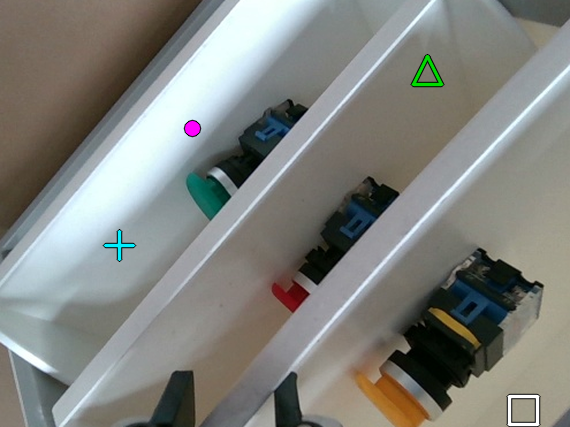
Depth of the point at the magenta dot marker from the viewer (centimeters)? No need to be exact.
23
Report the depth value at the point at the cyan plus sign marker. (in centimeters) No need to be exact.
24
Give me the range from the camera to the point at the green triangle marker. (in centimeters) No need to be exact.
20
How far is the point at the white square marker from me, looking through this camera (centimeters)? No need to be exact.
32
